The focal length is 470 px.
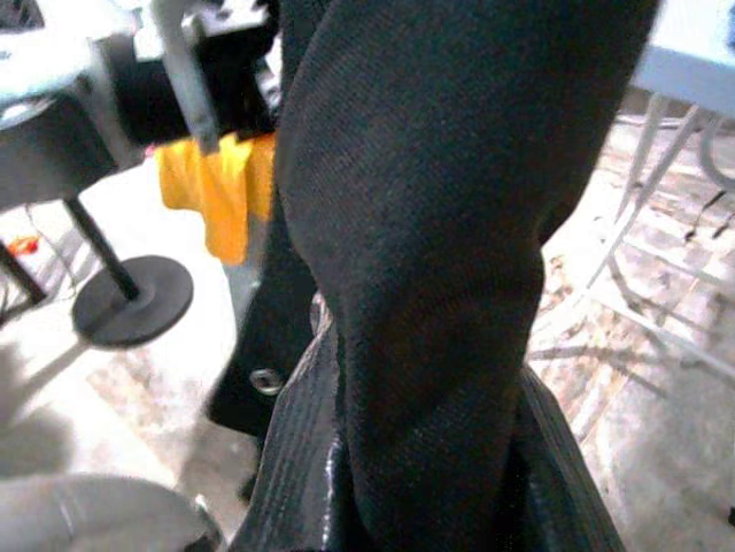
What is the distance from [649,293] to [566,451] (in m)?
1.268

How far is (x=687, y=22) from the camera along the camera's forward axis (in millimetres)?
465

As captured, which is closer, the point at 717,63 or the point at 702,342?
the point at 717,63

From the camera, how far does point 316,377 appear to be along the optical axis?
0.068 meters

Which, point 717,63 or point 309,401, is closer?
point 309,401

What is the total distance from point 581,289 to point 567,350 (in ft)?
0.477

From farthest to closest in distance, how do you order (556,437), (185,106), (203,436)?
(203,436) → (185,106) → (556,437)

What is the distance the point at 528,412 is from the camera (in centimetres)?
6.6

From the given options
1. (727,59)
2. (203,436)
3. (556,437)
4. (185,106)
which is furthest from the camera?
(203,436)

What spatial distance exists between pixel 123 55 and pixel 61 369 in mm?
1108

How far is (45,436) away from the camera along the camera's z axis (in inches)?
37.57

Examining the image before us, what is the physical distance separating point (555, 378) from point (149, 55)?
1002 millimetres

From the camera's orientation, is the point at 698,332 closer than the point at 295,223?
No

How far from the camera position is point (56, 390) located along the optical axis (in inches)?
40.39

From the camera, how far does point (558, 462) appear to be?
5.9 cm

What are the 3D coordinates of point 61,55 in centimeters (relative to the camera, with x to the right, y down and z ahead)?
(-11.7, -8.3, 18.0)

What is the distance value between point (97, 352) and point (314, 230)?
4.005ft

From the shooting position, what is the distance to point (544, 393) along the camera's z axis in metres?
0.072

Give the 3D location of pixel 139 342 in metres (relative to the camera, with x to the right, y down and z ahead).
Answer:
(-0.538, 0.172, 1.106)

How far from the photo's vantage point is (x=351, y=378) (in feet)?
0.185

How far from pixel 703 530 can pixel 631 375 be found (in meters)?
0.294

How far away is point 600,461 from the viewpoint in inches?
34.95

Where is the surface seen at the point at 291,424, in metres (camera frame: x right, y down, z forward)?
(-0.010, 0.021, 0.064)
